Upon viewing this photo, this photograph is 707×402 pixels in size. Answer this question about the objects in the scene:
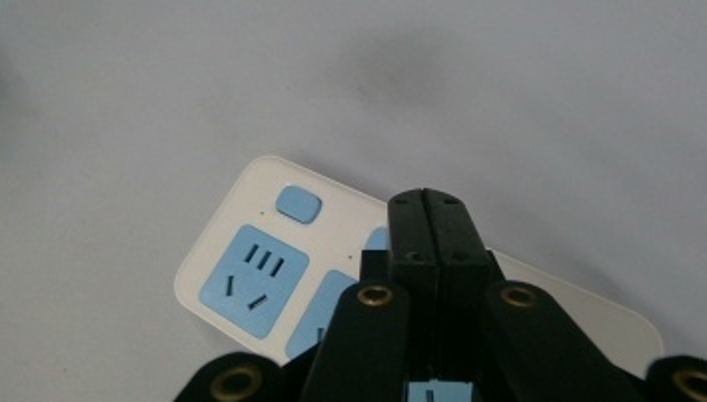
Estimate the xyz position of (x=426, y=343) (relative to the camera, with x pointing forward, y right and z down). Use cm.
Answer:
(7.9, 1.3, 2.6)

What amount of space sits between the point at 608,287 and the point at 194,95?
229 mm

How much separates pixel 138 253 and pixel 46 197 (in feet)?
0.252

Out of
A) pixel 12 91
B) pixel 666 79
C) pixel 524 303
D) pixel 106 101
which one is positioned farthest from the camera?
pixel 12 91

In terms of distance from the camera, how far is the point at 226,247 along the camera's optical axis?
0.176 meters

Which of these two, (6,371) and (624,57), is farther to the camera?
(6,371)

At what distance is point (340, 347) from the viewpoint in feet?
0.200

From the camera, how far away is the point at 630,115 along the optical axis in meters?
0.183

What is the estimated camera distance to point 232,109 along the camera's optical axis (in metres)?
0.241

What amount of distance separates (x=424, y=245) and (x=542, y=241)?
11.3 cm

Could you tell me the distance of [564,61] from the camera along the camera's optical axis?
7.93 inches

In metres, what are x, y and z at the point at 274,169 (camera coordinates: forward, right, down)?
(0.184, -0.033, -0.014)

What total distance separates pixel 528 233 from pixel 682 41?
0.388 ft

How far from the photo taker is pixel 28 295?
0.228 m

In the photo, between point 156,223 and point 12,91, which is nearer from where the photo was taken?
point 156,223

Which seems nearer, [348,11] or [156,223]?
[156,223]

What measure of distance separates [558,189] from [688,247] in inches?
2.02

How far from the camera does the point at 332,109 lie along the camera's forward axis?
22.5 centimetres

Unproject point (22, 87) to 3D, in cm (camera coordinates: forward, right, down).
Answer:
(29.4, -21.7, -7.5)

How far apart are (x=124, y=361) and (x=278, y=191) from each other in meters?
0.107

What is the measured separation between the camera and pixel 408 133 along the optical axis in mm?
208

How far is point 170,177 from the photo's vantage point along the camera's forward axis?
0.768ft

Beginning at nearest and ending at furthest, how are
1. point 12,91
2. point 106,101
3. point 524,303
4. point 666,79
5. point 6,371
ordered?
1. point 524,303
2. point 666,79
3. point 6,371
4. point 106,101
5. point 12,91
